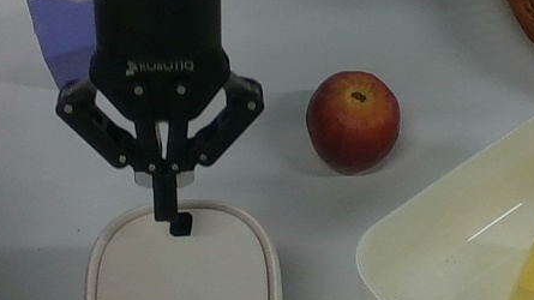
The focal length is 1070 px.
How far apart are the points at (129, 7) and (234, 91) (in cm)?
9.7
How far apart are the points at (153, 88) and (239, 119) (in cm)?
5.7
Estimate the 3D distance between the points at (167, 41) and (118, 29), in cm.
2.9
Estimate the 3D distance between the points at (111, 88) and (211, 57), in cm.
6.4
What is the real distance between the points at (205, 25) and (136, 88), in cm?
6.0
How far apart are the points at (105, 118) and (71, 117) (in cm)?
2.6
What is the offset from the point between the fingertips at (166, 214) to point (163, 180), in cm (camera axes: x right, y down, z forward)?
0.1, -2.3, -1.5
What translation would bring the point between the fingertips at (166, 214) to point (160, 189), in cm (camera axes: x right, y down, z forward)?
0.0, -1.8, -2.4
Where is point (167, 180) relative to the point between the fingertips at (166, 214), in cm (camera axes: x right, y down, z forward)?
0.4, -2.3, -2.6
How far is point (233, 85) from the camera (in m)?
0.660
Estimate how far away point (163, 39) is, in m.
0.604
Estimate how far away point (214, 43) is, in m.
0.629
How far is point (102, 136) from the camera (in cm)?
66.1
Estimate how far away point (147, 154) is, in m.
0.671
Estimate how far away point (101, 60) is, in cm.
63.8
